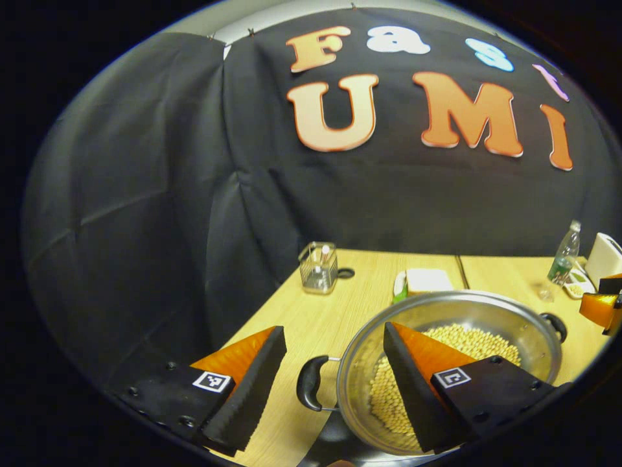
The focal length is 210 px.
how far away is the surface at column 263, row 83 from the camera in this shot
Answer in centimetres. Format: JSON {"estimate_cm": 46.3}
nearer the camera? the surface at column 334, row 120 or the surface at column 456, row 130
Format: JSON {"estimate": "surface at column 456, row 130"}
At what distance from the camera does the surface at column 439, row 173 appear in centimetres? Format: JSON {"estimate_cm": 41.8}
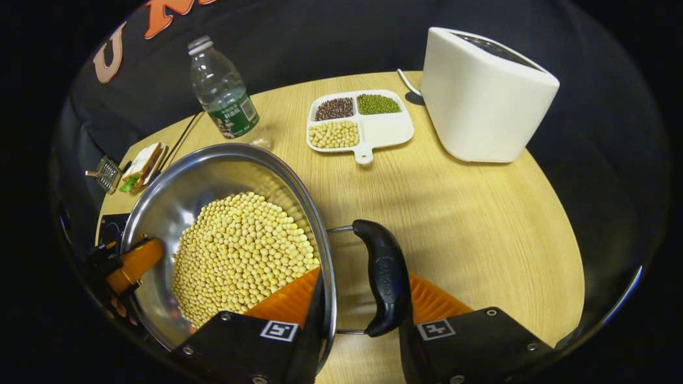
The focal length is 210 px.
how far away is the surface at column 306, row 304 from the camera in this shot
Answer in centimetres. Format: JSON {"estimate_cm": 9.7}
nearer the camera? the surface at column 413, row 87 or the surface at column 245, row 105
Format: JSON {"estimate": "surface at column 245, row 105"}
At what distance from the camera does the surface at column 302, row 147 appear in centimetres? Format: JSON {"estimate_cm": 28.8}
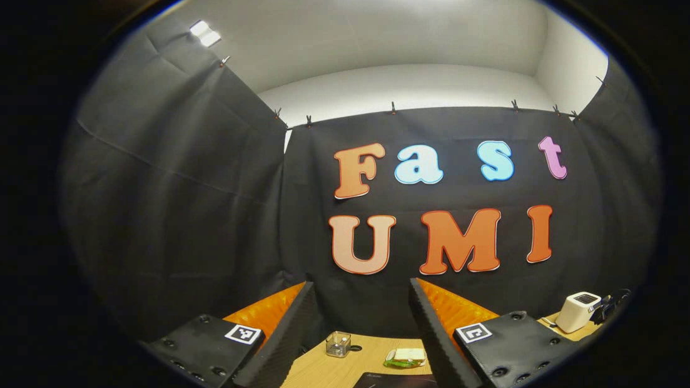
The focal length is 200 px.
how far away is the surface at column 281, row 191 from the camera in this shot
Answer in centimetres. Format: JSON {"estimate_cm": 94.7}
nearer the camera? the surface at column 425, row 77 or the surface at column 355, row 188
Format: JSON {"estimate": "surface at column 355, row 188"}
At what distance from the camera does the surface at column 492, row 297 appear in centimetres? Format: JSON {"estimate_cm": 53.9}
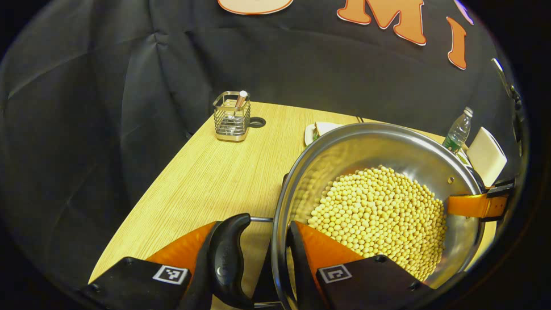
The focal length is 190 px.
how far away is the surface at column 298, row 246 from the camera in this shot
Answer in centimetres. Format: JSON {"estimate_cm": 9.2}
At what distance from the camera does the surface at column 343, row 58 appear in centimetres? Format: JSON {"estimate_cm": 39.7}
